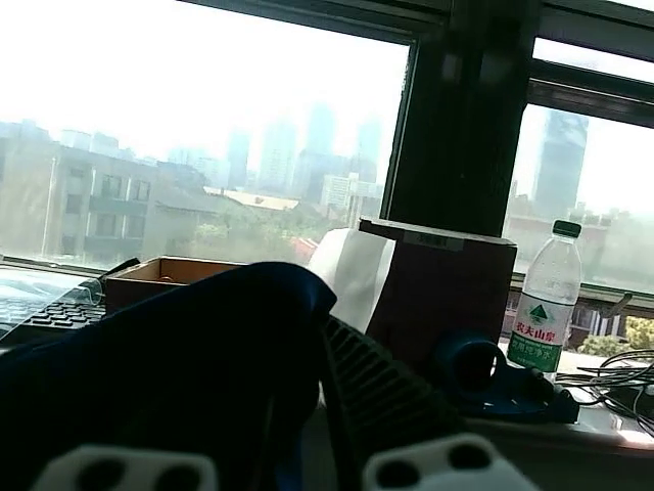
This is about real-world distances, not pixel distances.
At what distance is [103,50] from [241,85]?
0.251 meters

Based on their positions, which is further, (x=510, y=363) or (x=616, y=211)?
(x=616, y=211)

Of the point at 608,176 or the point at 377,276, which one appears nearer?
the point at 377,276

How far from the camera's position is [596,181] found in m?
1.001

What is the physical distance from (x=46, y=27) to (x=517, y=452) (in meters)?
0.999

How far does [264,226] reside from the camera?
90.9cm

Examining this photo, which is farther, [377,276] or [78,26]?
[78,26]

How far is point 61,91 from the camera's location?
0.840 meters

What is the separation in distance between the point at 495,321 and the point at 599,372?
0.239 metres

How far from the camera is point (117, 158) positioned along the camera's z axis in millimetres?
865

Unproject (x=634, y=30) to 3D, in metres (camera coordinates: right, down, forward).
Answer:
(0.533, -0.358, 0.790)

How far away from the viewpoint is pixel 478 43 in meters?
0.770

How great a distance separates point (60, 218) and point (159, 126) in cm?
25.0

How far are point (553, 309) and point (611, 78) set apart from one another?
56.4cm

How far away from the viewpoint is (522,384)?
61.9 centimetres

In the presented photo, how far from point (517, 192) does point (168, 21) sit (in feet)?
2.526

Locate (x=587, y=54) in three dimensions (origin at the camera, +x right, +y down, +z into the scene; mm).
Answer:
(517, -361, 909)

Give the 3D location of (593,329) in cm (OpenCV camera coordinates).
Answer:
(61.2, 20.4, 105.4)

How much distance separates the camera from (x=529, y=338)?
0.664 metres

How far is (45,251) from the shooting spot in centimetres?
86.6

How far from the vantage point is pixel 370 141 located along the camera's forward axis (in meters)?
0.913
